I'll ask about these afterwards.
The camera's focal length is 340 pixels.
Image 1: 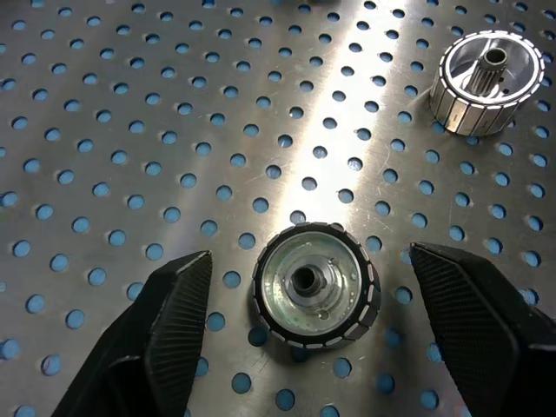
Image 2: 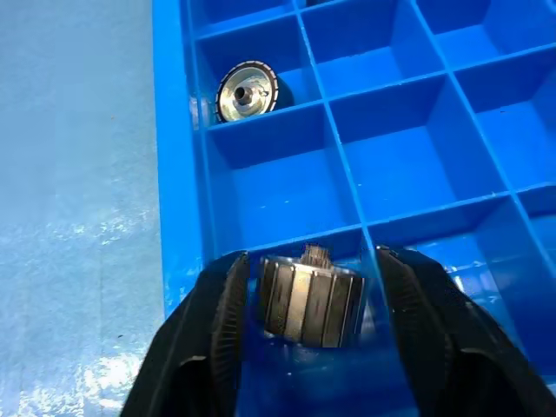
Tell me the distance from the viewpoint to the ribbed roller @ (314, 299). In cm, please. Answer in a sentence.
The photo places the ribbed roller @ (314, 299) at a depth of 10.5 cm.
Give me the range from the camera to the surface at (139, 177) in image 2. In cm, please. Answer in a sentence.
The camera depth at the surface at (139, 177) in image 2 is 18.6 cm.
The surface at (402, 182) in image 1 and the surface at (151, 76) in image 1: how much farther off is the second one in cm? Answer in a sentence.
Measured from the camera, the surface at (151, 76) in image 1 sits behind the surface at (402, 182) in image 1 by 2.1 cm.
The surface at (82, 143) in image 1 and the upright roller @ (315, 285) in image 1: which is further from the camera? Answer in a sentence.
Of the surface at (82, 143) in image 1 and the upright roller @ (315, 285) in image 1, the one with the larger depth is the surface at (82, 143) in image 1.
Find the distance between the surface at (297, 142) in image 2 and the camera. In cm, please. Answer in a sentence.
The surface at (297, 142) in image 2 is at a depth of 15.5 cm.
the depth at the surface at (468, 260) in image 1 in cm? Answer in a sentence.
The surface at (468, 260) in image 1 is at a depth of 8.0 cm.
